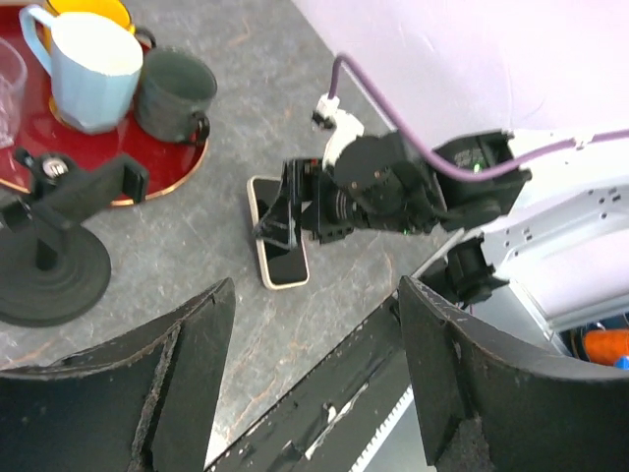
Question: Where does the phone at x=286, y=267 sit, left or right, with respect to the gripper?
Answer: left

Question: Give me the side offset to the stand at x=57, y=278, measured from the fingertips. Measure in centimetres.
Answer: left: 24.8

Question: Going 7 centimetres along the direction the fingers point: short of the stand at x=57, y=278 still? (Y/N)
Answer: Y

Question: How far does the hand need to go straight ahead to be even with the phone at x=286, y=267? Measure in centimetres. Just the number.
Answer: 21.2

